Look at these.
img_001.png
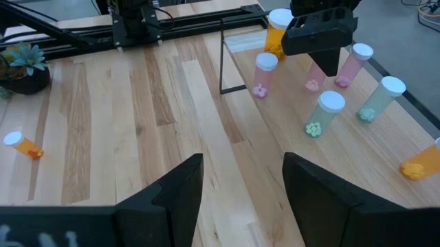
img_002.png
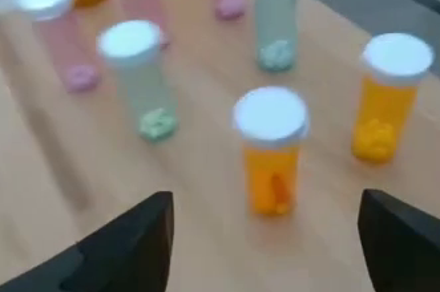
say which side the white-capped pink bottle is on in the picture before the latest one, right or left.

right

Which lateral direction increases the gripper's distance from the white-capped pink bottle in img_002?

right

